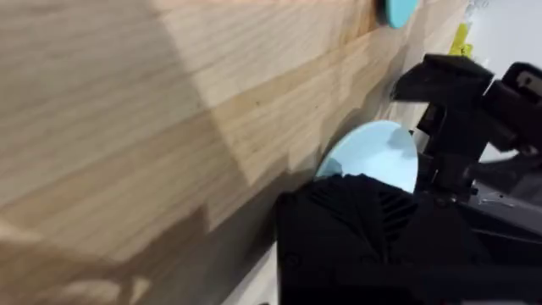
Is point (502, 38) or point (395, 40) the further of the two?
point (502, 38)

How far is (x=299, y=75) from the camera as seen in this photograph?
0.413 ft

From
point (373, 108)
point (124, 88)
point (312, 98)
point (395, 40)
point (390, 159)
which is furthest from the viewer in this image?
point (373, 108)

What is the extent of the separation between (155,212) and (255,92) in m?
0.049

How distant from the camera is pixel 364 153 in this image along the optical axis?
20.4 cm

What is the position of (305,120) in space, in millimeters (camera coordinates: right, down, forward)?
(18, -17, 149)

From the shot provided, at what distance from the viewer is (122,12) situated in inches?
2.18

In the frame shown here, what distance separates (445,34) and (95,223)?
71.7cm

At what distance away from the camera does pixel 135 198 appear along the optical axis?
7.5cm

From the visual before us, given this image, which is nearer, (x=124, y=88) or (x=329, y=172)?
(x=124, y=88)

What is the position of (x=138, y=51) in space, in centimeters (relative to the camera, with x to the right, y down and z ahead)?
(-2.6, -2.1, 6.1)

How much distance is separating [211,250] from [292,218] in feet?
0.149

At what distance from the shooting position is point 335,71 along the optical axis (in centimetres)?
16.0

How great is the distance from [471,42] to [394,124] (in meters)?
2.373

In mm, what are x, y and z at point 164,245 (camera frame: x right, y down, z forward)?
(-31, 26, 91)

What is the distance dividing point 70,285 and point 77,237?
1.2 cm

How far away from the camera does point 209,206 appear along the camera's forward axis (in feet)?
0.341

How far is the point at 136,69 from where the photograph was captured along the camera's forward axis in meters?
0.062

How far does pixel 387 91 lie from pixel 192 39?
27.1cm

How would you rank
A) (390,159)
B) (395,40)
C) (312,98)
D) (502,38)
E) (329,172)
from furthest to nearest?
(502,38) > (395,40) > (390,159) > (329,172) > (312,98)

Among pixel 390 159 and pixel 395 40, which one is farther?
pixel 395 40

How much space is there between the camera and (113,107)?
0.061m

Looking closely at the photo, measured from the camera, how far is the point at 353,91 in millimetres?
203
